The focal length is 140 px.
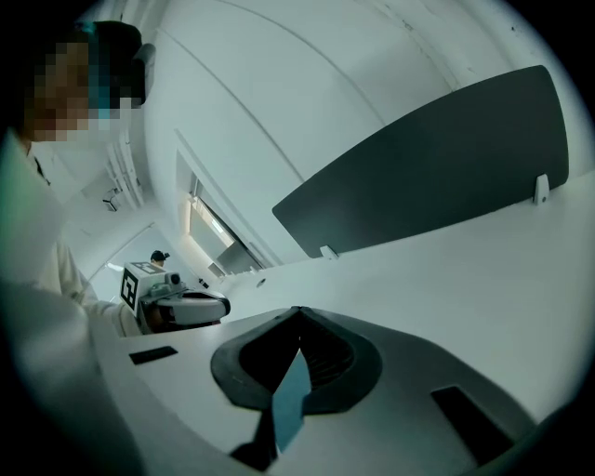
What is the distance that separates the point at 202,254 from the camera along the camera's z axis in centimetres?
233.8

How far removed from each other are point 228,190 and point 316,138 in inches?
22.18

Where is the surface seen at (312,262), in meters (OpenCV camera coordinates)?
(0.053, 0.096, 0.551)

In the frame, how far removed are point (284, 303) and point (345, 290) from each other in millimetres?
220

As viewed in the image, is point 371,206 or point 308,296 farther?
point 308,296

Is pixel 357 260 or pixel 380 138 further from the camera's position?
pixel 357 260

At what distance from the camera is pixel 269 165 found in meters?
0.506

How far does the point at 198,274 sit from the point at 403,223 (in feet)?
9.584

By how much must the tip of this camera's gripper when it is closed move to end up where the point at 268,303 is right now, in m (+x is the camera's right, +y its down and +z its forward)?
(-0.116, 0.202, 0.409)

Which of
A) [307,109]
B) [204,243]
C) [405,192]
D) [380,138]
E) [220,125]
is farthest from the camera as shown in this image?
[204,243]

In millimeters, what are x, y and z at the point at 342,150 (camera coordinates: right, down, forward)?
(125, -258, 360)

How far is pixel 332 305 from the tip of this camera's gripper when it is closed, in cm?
25.8

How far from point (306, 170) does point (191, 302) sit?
1.537ft

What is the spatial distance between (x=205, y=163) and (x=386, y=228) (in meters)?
0.930

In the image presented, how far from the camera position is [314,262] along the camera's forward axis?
54.2 cm

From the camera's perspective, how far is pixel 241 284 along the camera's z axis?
92.9cm

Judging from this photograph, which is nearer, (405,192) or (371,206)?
(405,192)

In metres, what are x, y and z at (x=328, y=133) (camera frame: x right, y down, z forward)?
(0.084, -0.305, 0.347)

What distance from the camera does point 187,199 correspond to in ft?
4.423

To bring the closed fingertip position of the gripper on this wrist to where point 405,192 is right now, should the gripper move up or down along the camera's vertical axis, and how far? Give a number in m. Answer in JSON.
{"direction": "up", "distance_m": 0.148}

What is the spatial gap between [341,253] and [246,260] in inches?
26.47

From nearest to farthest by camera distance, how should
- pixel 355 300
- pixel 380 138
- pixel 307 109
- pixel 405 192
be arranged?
pixel 380 138, pixel 405 192, pixel 355 300, pixel 307 109

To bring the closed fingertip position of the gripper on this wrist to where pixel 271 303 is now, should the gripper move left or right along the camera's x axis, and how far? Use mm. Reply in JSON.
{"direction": "left", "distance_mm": 102}

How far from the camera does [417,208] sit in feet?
0.815

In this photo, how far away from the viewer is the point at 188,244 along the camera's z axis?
7.295 ft

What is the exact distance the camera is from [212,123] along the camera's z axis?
485 mm

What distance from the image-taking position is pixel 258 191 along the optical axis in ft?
2.010
